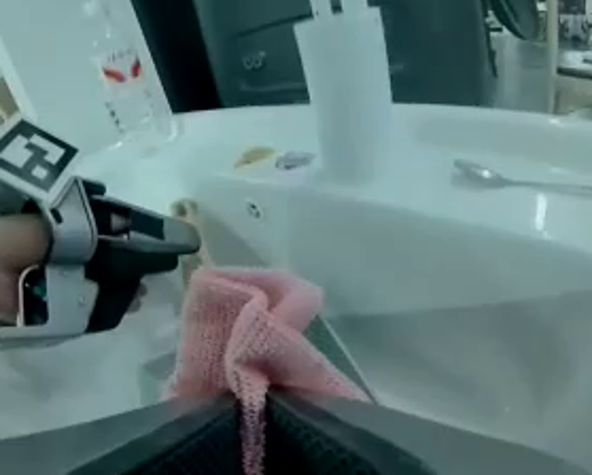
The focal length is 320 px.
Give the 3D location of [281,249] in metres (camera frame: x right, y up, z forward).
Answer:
(-0.014, -0.011, 0.300)

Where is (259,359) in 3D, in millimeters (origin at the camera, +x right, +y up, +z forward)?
(-11, -40, 102)

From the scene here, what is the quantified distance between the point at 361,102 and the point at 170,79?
2.784 ft

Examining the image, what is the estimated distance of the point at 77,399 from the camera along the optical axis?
260mm

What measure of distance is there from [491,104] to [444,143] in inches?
18.59

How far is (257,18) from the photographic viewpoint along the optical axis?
529 mm

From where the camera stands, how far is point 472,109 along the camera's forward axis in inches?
8.78

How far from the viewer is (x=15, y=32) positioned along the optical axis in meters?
0.336

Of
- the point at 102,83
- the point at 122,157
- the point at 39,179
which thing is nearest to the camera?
the point at 39,179

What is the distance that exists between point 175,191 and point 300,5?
0.395 m

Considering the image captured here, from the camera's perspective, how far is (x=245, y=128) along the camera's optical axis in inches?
14.80

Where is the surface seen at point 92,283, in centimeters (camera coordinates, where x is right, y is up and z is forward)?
(-14.1, -3.3, 19.6)

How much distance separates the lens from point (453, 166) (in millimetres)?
202

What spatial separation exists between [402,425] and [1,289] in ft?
0.751

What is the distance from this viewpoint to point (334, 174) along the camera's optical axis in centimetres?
23.8

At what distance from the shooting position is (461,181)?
0.193 metres

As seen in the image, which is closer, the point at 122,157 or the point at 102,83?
the point at 102,83

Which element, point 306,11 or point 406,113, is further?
point 306,11

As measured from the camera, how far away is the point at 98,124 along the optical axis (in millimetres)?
487

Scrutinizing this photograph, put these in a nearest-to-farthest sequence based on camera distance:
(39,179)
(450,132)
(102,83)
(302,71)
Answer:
1. (39,179)
2. (450,132)
3. (102,83)
4. (302,71)

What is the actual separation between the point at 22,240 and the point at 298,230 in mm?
206

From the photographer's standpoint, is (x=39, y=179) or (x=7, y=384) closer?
(x=39, y=179)

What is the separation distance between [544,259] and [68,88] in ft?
2.104
